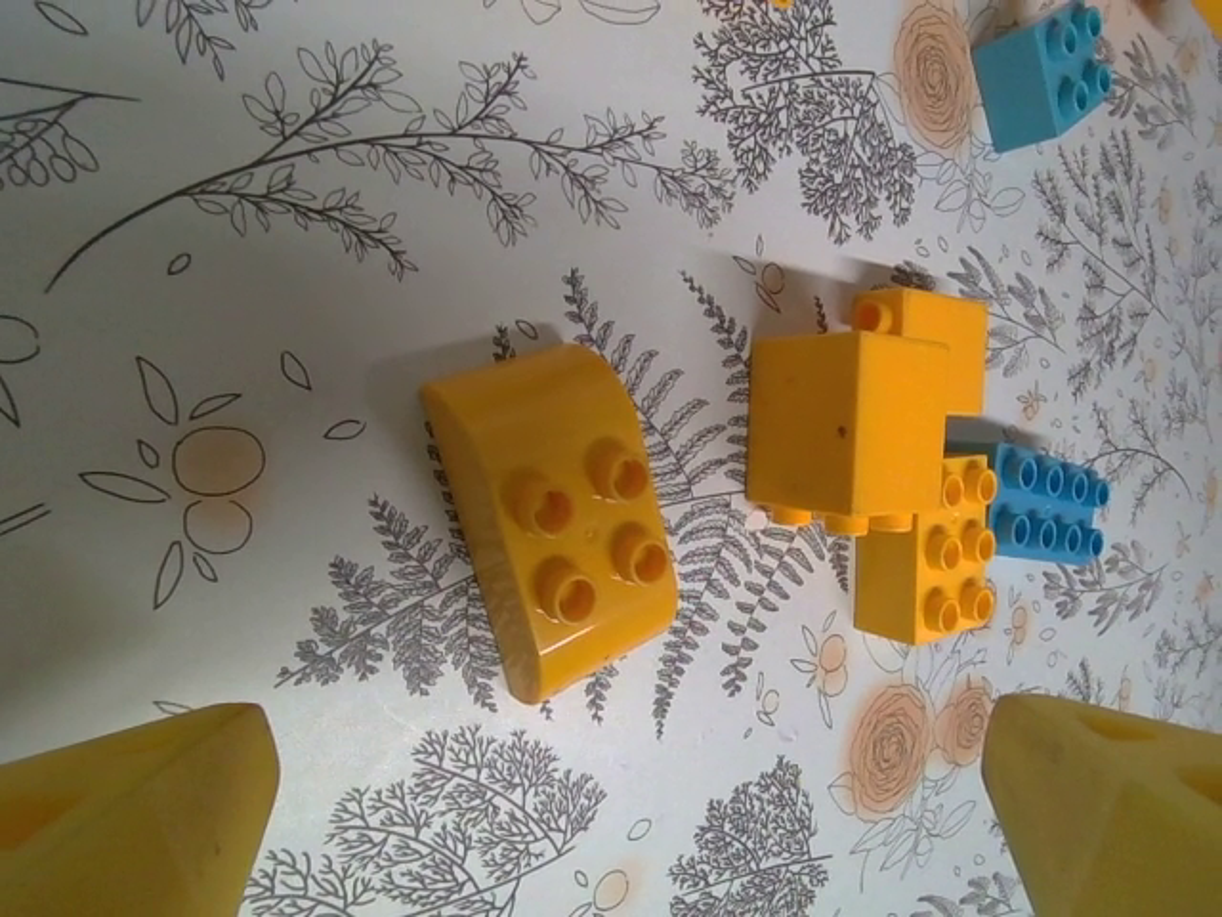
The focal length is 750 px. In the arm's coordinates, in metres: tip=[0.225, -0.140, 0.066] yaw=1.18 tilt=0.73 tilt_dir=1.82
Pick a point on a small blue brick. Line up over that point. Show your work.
Small blue brick: pixel (1041, 77)
Spot straight below the gripper: (459, 637)
Gap right in the picture ~ 0.169 m
Gap up in the picture ~ 0.137 m
Picture right, in the arm's axes = (cos(yaw), sin(yaw)) = (cos(1.18), sin(1.18)) = (0.381, 0.925)
Picture up, in the arm's axes = (-sin(yaw), cos(yaw)) = (-0.925, 0.381)
Move = gap right * picture right + gap up * picture up = 0.169 * (0.381, 0.925) + 0.137 * (-0.925, 0.381) = (-0.062, 0.209) m
Target = tip + move = (0.225, -0.140) + (-0.062, 0.209) = (0.163, 0.069) m
Length of the move = sqrt((-0.062)**2 + 0.209**2) = 0.218 m
Lined up to begin with (within 0.02 m)? 0.218 >= 0.02, so no
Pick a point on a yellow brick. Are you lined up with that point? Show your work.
Yellow brick: pixel (541, 444)
Spot straight below the gripper: (459, 637)
Gap right in the picture ~ 0.008 m
Gap up in the picture ~ 0.037 m
Picture right, in the arm's axes = (cos(yaw), sin(yaw)) = (cos(1.18), sin(1.18)) = (0.381, 0.925)
Picture up, in the arm's axes = (-sin(yaw), cos(yaw)) = (-0.925, 0.381)
Move = gap right * picture right + gap up * picture up = 0.008 * (0.381, 0.925) + 0.037 * (-0.925, 0.381) = (-0.031, 0.021) m
Target = tip + move = (0.225, -0.140) + (-0.031, 0.021) = (0.194, -0.119) m
Length of the move = sqrt((-0.031)**2 + 0.021**2) = 0.037 m
Lined up (within 0.02 m)? 0.037 >= 0.02, so no
